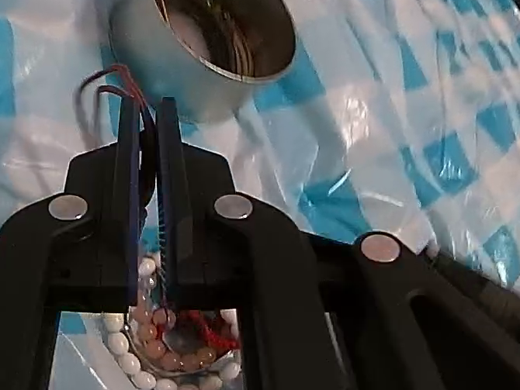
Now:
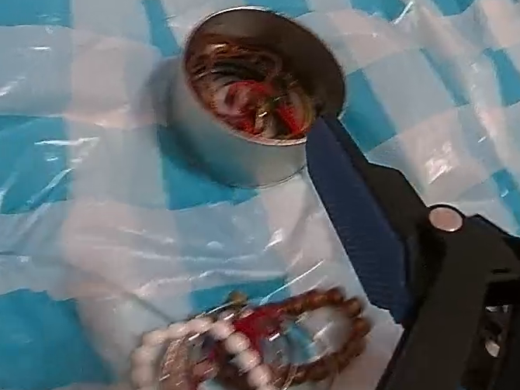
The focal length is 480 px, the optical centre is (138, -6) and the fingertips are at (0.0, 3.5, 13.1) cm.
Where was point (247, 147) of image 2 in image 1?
[211, 79]
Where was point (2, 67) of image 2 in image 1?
out of view
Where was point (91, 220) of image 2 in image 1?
[37, 140]
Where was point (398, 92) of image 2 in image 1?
[327, 53]
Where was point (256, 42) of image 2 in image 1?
out of view
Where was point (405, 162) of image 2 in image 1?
[330, 120]
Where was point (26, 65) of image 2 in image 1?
out of view
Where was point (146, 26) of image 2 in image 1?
out of view
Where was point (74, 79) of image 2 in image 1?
out of view
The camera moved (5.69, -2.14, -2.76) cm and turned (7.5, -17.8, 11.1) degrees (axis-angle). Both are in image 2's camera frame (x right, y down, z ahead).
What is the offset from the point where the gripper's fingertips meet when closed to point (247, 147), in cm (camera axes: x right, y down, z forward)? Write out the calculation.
Match in image 1: (211, 79)
Lens distortion: small
Without the rotation = (211, 79) rotated by (-7.5, 17.8, -11.1) degrees = (406, 125)
Shift in x = 406 - 247 = 159 px
Pixels from centre = 406 - 138 = 268 px
Depth = (focal length * move right - pixels from centre * move ahead) / shift = (480 * 5.69 - 268 * (-2.76)) / 159 = (2731.2 - (-739.68)) / 159 = 3470.88 / 159 = 21.8 cm
Right of the camera: about 5.2 cm
Down from the camera: about 7.4 cm
From the fingertips = (right, down, depth) - fingertips = (5.2, 7.4, 21.8) - (0.0, 3.5, 13.1) = (5.2, 3.9, 8.7) cm
Is that point where the fingertips would close? no
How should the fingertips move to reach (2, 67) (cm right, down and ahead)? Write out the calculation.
Match in image 1: out of view, so can't triangulate
Estimated depth: about 25.0 cm
Right of the camera: about -7.3 cm
Down from the camera: about 3.9 cm
From the fingertips = (right, down, depth) - fingertips = (-7.3, 3.9, 25.0) - (0.0, 3.5, 13.1) = (-7.3, 0.4, 11.9) cm
Is that point where the fingertips would close? no
